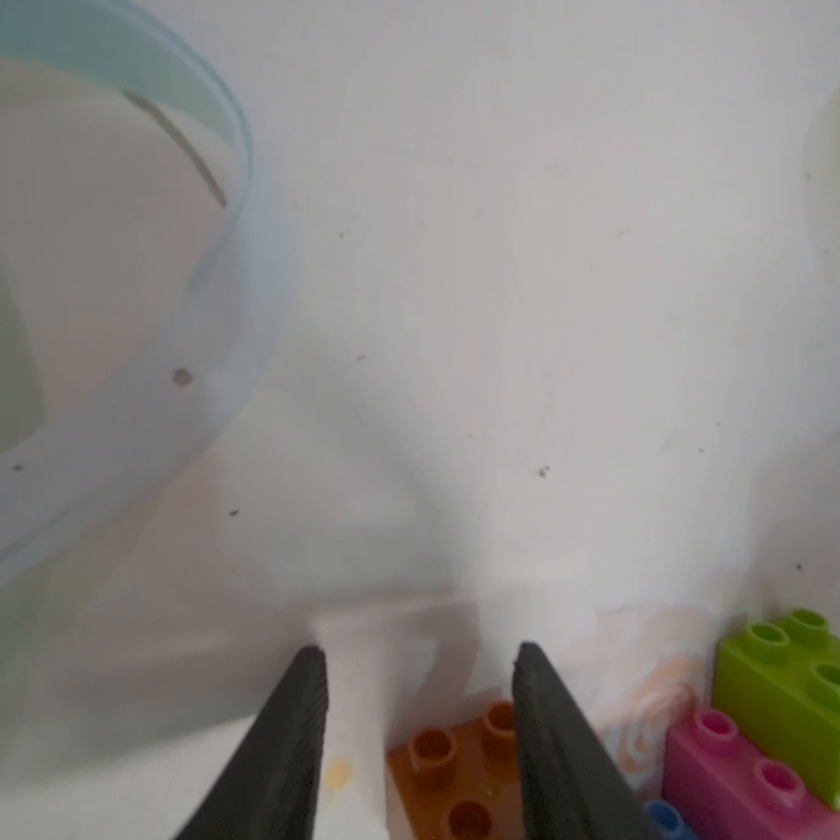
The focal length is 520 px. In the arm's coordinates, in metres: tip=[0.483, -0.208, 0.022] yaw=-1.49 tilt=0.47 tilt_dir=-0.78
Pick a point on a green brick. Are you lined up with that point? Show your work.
Green brick: pixel (824, 701)
Going straight down, the gripper lands at: (397, 624)
Offset right in the image ~ 0.099 m
Offset up in the image ~ -0.027 m
Image right, in the arm's axes = (cos(yaw), sin(yaw)) = (cos(-1.49), sin(-1.49)) = (0.081, -0.997)
Image up, in the arm's axes = (-sin(yaw), cos(yaw)) = (0.997, 0.081)
Move = offset right * image right + offset up * image up = 0.099 * (0.081, -0.997) + (-0.027) * (0.997, 0.081) = (-0.019, -0.101) m
Goal = tip + move = (0.483, -0.208) + (-0.019, -0.101) = (0.464, -0.309) m
Distance to move = sqrt((-0.019)**2 + (-0.101)**2) = 0.103 m
Lined up (within 0.02 m)? 0.103 >= 0.02, so no
